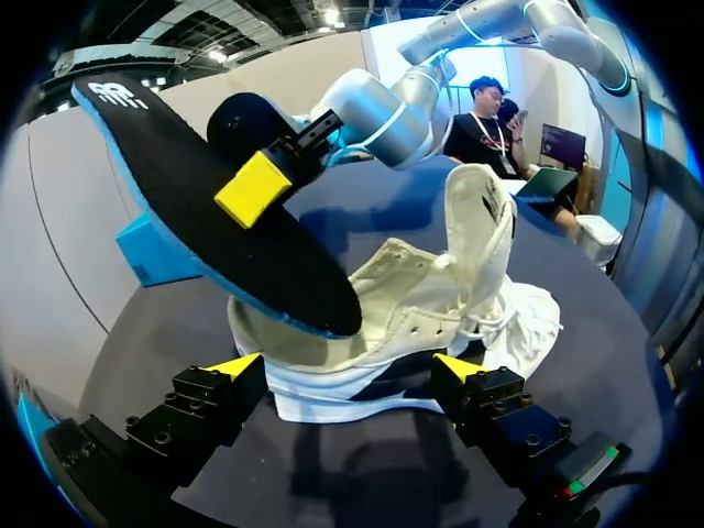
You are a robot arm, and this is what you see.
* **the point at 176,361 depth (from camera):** 227 millimetres
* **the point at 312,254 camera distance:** 140 millimetres
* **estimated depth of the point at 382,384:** 129 millimetres
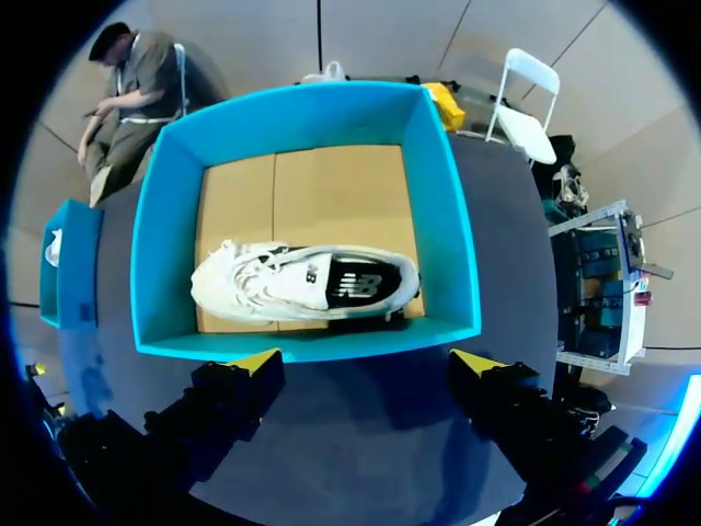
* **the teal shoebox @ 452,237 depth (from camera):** 226 millimetres
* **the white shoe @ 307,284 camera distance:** 207 millimetres
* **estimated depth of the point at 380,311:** 224 millimetres
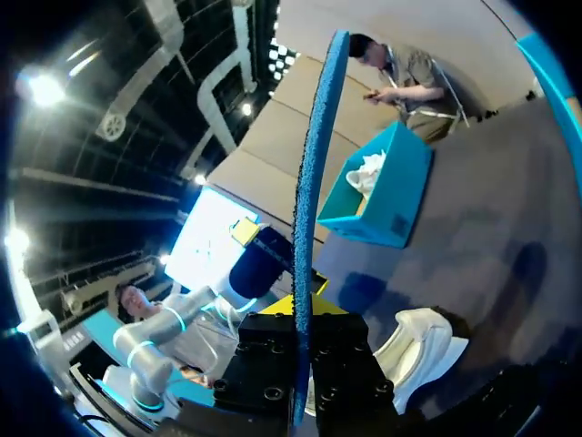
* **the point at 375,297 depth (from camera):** 415 millimetres
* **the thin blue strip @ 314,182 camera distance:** 67 millimetres
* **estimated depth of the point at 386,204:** 392 millimetres
